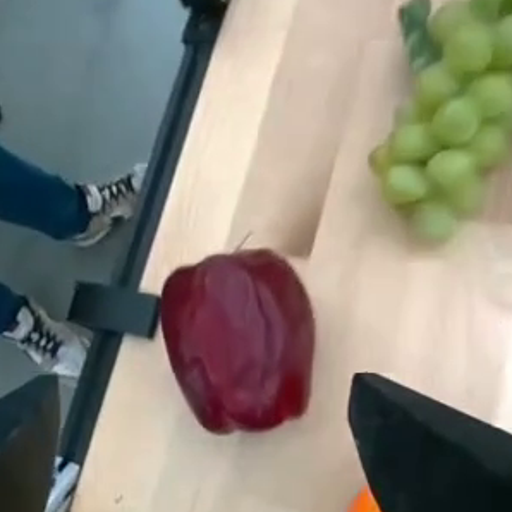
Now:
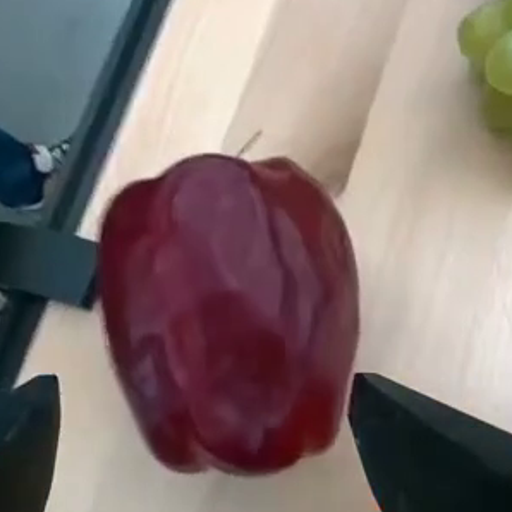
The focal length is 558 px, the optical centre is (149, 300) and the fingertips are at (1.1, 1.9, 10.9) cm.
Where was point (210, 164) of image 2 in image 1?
[221, 259]
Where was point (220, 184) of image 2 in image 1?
[227, 271]
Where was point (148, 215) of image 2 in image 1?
[190, 289]
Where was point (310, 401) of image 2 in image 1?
[286, 387]
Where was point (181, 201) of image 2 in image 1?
[208, 282]
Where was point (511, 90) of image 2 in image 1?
[394, 200]
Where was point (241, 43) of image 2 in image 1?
[238, 157]
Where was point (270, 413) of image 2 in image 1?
[265, 395]
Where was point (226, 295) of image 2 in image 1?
[235, 333]
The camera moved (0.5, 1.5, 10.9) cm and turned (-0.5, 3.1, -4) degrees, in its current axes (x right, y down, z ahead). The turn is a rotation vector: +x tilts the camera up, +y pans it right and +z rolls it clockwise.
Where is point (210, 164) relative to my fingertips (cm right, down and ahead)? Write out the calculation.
Same point in image 1: (221, 259)
Lens distortion: small
With the camera's turn undone = (221, 259) rotated by (0.5, -3.1, 4) degrees = (193, 258)
Parallax in y = 258 - 164 = 94 px
Pixels from centre = 258 - 300 = -42 px
Depth = (focal length · move down - pixels from centre · move ahead) / parallax = (558 · 1.5 - (-42) · 10.9) / 94 = (837 - (-457.8)) / 94 = 1294.8 / 94 = 13.8 cm
Right of the camera = (x - centre x) · depth / focal length = (210 - 149) · 13.8 / 558 = 1.5 cm
Down from the camera = (y - centre y) · depth / focal length = (164 - 300) · 13.8 / 558 = -3.4 cm
Offset = (right, down, depth) - fingertips = (1.5, -3.4, 13.8) - (1.1, 1.9, 10.9) = (0.4, -5.3, 2.9) cm
Between the fingers? no
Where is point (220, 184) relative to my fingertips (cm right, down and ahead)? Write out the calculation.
Same point in image 1: (227, 271)
Lens distortion: small
With the camera's turn undone = (227, 271) rotated by (0.5, -3.1, 4) degrees = (198, 271)
Parallax in y = 271 - 184 = 87 px
Pixels from centre = 271 - 300 = -29 px
Depth = (focal length · move down - pixels from centre · move ahead) / parallax = (558 · 1.5 - (-29) · 10.9) / 87 = (837 - (-316.1)) / 87 = 1153.1 / 87 = 13.3 cm
Right of the camera = (x - centre x) · depth / focal length = (220 - 149) · 13.3 / 558 = 1.7 cm
Down from the camera = (y - centre y) · depth / focal length = (184 - 300) · 13.3 / 558 = -2.8 cm
Offset = (right, down, depth) - fingertips = (1.7, -2.8, 13.3) - (1.1, 1.9, 10.9) = (0.6, -4.7, 2.4) cm
Between the fingers? no
